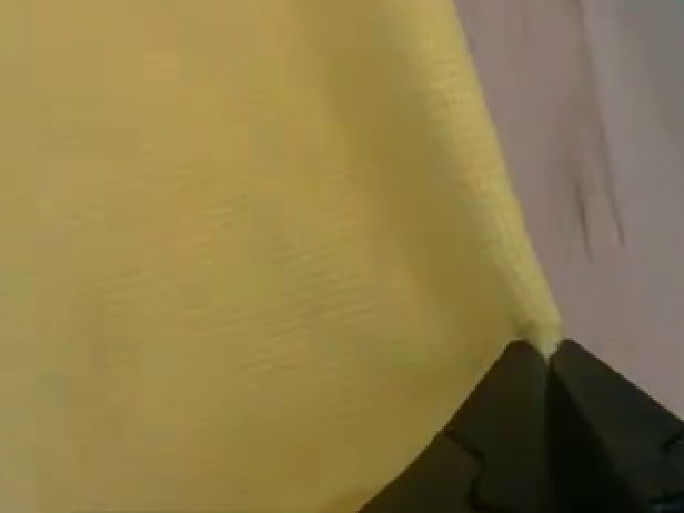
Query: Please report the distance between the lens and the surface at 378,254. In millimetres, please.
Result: 151mm
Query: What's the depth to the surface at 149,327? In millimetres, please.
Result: 147mm
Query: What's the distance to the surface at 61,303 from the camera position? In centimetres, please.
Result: 15cm
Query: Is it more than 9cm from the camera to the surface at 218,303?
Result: yes
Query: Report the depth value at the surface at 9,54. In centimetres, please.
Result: 15cm
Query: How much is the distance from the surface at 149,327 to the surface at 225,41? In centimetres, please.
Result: 6cm
